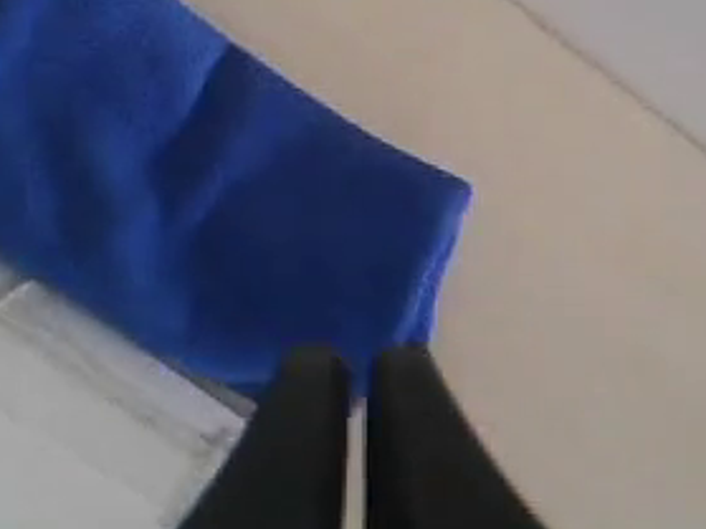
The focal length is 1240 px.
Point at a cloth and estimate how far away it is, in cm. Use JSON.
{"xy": [168, 168], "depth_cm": 32.0}
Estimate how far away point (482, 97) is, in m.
0.401
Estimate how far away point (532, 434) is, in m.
0.375
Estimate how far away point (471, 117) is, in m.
0.397
